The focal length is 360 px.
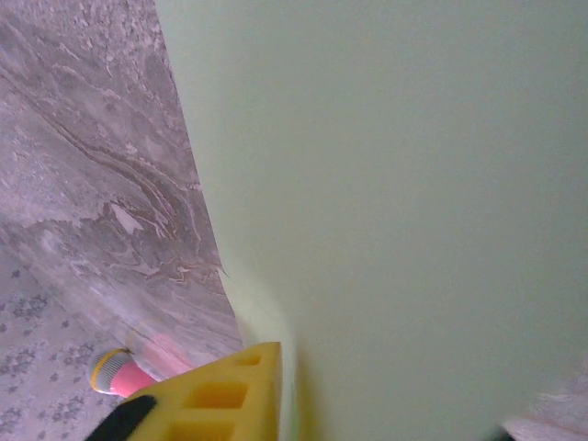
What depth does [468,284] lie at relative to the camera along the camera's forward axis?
0.076 meters

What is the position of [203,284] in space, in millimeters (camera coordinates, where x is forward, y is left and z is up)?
(165, 42, -29)

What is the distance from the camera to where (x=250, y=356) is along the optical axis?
81 mm

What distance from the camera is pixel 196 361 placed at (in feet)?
0.885

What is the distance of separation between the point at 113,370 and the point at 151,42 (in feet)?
1.424

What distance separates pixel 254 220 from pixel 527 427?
3.69 inches

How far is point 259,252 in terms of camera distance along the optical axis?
118 mm

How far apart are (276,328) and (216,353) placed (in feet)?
0.333

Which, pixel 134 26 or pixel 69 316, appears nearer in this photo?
pixel 134 26

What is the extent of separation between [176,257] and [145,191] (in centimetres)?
3.7

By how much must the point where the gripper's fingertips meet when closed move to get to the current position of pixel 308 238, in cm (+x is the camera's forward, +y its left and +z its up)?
(0.4, -0.2, 3.1)

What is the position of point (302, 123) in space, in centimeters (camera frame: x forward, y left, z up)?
(7.6, -0.2, 2.1)

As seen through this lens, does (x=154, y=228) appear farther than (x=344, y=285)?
Yes

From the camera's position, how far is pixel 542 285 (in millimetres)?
66

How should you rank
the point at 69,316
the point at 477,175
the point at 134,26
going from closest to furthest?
the point at 477,175 → the point at 134,26 → the point at 69,316

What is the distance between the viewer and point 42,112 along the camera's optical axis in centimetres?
15.2

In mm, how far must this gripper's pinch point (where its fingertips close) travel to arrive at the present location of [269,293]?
39

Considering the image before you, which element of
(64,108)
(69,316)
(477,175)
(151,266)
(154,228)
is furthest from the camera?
(69,316)

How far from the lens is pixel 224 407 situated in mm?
72

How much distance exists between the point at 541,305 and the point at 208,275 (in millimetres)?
121

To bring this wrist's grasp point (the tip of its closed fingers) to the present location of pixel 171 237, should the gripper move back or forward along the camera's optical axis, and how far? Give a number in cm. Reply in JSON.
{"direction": "forward", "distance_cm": 6.0}

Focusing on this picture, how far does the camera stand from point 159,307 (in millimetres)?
236

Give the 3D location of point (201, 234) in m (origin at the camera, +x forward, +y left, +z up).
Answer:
(0.135, 0.035, -0.005)

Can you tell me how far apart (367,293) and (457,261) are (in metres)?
0.028

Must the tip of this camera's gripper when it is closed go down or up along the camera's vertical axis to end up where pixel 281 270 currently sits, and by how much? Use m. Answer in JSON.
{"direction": "up", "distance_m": 0.019}

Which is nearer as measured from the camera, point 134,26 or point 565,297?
point 565,297

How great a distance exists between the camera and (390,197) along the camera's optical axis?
2.91 inches
